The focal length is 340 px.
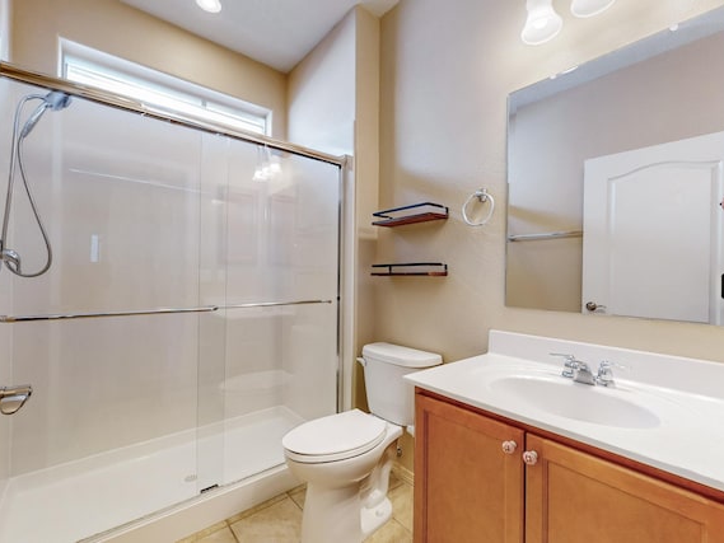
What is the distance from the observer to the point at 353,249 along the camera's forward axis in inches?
81.7

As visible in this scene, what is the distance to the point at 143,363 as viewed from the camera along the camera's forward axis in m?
2.11

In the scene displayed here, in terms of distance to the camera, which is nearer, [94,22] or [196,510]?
[196,510]

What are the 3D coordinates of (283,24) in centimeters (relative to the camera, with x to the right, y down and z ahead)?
(-50, -159, 221)

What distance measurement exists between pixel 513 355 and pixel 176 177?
2131 mm

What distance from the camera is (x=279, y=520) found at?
1.60 metres

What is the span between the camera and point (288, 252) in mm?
2321

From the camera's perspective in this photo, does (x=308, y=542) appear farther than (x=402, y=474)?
No

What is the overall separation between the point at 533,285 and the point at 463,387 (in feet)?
1.87

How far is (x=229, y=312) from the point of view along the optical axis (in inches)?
88.3

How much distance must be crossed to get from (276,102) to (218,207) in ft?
3.63

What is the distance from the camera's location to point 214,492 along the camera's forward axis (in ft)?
5.37

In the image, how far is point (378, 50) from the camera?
212cm

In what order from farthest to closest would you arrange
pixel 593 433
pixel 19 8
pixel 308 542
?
1. pixel 19 8
2. pixel 308 542
3. pixel 593 433

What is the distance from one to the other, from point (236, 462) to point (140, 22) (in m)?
2.68

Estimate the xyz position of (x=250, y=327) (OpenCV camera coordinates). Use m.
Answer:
(-0.76, 0.38, 2.35)

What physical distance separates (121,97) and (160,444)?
1908mm

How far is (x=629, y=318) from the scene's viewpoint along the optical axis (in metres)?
1.13

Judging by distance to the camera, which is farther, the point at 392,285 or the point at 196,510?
the point at 392,285

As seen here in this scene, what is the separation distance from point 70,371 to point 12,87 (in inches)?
54.5

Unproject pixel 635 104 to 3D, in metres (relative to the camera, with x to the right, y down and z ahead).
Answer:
(0.93, -0.57, 1.12)

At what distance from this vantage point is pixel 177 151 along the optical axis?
2.12 m

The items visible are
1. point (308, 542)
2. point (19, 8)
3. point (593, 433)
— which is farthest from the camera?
point (19, 8)
